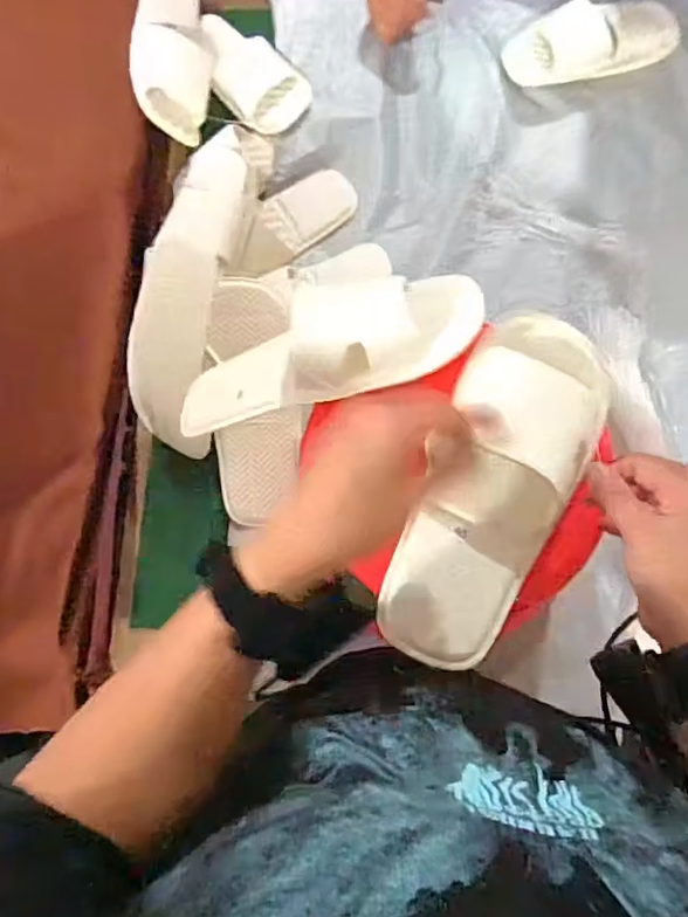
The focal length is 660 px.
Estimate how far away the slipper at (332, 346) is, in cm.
54.2
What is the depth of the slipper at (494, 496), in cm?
48.5
